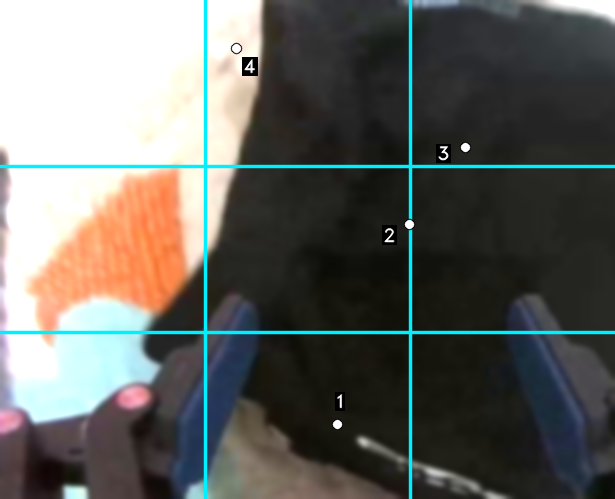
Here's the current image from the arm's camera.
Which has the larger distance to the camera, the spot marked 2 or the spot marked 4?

The spot marked 4.

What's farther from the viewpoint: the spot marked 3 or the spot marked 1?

The spot marked 3.

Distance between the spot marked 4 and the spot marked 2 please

About 15.5 cm.

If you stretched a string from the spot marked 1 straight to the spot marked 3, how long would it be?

About 14.1 cm.

